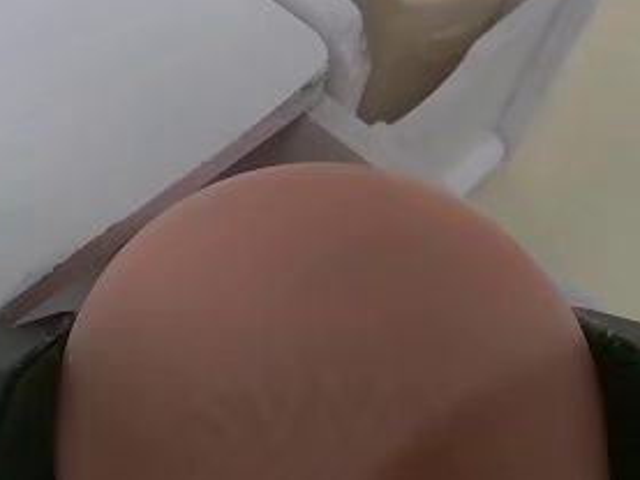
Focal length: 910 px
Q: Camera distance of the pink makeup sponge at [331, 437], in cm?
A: Approx. 8.0 centimetres
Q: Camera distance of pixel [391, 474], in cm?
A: Approx. 7.9 centimetres
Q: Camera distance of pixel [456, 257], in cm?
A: Approx. 8.6 centimetres
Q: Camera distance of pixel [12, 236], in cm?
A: Approx. 9.9 centimetres
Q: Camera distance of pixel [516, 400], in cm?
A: Approx. 8.2 centimetres
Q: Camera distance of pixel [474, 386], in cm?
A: Approx. 8.2 centimetres
